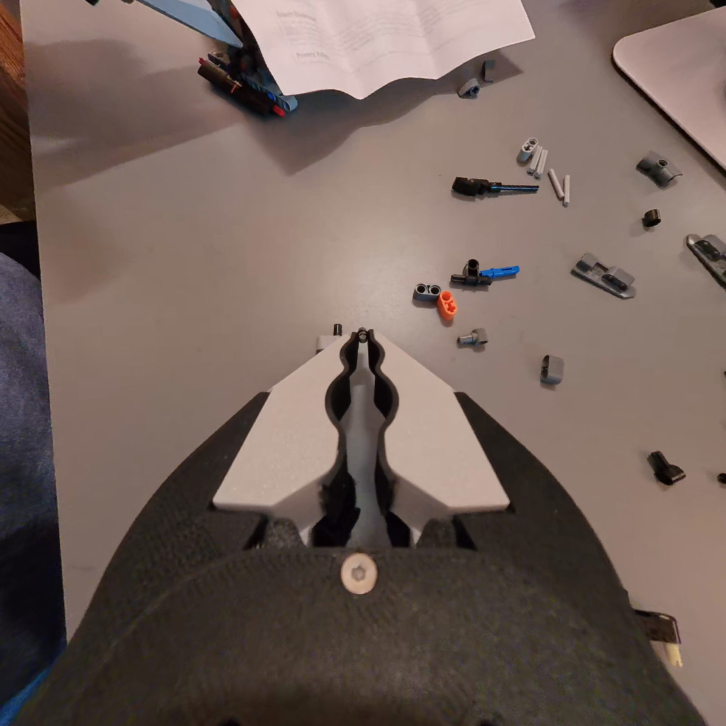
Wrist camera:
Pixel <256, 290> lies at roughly 18.4 cm from the camera.
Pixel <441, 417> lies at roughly 8.5 cm from the camera.
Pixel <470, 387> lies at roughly 16.8 cm from the camera.
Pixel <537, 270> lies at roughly 19.1 cm from the camera.
